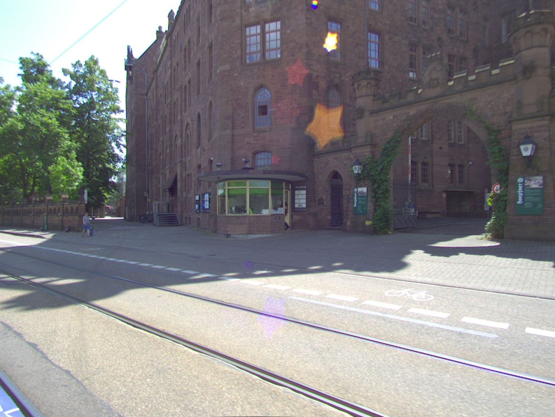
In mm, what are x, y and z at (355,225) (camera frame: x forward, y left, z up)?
(16816, -3695, -758)

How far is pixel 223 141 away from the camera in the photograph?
814 inches

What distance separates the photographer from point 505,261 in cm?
911

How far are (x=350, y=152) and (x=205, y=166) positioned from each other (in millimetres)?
10758

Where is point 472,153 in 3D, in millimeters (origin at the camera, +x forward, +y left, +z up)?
(26536, -14470, 3980)

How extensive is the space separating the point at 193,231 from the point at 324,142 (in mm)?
11036

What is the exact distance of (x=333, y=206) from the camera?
2009 centimetres

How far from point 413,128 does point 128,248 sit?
1369 centimetres

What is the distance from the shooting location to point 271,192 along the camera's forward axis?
17.2 m

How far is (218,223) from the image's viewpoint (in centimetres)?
2039

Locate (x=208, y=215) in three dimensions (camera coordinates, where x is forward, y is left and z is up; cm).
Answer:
(2309, 462, -49)

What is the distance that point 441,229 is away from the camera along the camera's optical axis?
1662 cm

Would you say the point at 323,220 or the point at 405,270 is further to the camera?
the point at 323,220

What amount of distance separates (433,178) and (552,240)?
44.2ft

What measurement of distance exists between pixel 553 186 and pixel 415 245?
4.55m

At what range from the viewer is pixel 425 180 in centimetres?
2487

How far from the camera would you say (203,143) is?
24.2 meters

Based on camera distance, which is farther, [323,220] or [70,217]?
[70,217]

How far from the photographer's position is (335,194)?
64.5 feet

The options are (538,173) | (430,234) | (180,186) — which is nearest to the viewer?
(538,173)

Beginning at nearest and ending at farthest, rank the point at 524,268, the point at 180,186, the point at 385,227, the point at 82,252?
1. the point at 524,268
2. the point at 82,252
3. the point at 385,227
4. the point at 180,186

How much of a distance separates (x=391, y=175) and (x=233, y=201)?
8.76 meters

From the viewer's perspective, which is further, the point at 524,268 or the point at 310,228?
the point at 310,228
